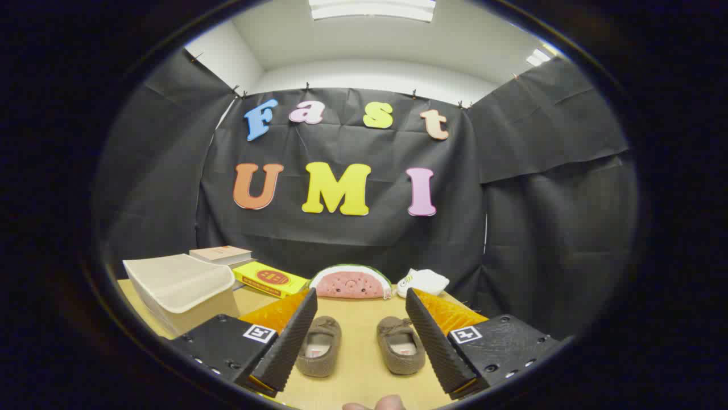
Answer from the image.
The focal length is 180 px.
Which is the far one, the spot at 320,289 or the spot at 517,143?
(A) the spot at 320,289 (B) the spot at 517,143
(B) the spot at 517,143
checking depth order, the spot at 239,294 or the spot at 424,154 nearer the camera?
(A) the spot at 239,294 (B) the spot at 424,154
(A) the spot at 239,294
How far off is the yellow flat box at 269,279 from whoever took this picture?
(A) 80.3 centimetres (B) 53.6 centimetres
(B) 53.6 centimetres
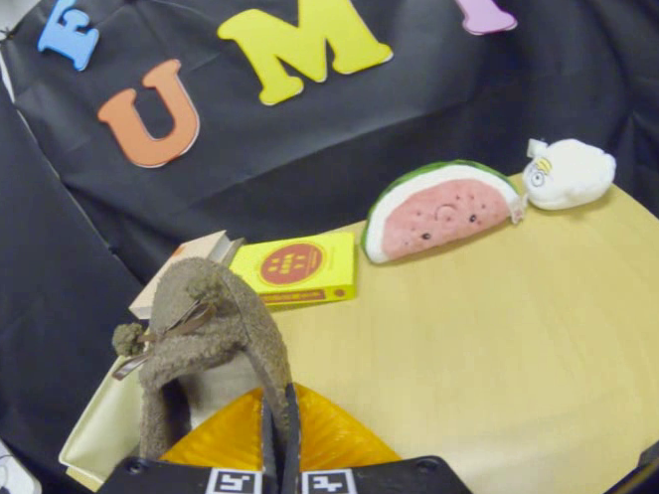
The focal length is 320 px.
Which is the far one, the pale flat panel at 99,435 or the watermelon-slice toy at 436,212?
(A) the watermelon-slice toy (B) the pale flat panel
(A) the watermelon-slice toy
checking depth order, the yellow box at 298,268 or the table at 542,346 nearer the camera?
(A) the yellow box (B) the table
(B) the table
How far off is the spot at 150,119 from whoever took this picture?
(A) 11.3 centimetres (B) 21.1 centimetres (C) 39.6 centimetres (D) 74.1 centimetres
(D) 74.1 centimetres
